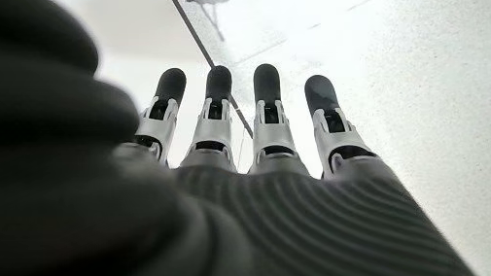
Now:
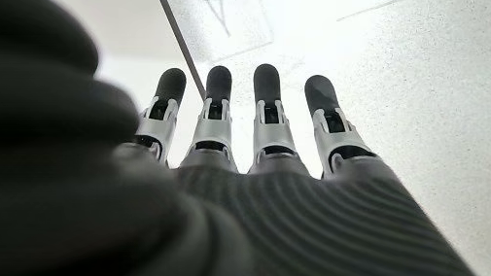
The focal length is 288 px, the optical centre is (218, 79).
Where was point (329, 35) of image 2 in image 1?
[350, 21]
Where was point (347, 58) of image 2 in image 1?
[372, 42]
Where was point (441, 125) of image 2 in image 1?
[479, 98]
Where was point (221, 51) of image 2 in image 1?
[242, 51]
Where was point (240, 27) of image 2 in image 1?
[258, 25]
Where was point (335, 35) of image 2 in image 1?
[357, 20]
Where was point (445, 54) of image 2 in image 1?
[475, 25]
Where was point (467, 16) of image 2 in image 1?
out of view
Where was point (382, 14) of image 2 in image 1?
out of view
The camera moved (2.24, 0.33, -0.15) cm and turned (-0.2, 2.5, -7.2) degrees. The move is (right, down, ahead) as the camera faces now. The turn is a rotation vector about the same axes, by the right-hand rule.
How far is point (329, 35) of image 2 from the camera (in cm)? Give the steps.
In image 1: (350, 21)
Lens distortion: small
Without the rotation = (350, 21) rotated by (0.2, -2.5, 7.2) degrees = (341, 37)
Parallax in x = 341 − 329 = 12 px
Pixels from centre = 341 − 218 = 123 px
Depth = (focal length × move right − pixels from centre × move ahead) ÷ parallax = (288 × 2.24 − 123 × (-0.15)) ÷ 12 = (645.12 − (-18.45)) ÷ 12 = 663.57 ÷ 12 = 55.3 cm
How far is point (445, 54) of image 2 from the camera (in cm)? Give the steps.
In image 1: (475, 25)
Lens distortion: small
Without the rotation = (475, 25) rotated by (0.2, -2.5, 7.2) degrees = (458, 57)
Parallax in x = 458 − 445 = 13 px
Pixels from centre = 458 − 218 = 240 px
Depth = (focal length × move right − pixels from centre × move ahead) ÷ parallax = (288 × 2.24 − 240 × (-0.15)) ÷ 13 = (645.12 − (-36)) ÷ 13 = 681.12 ÷ 13 = 52.4 cm
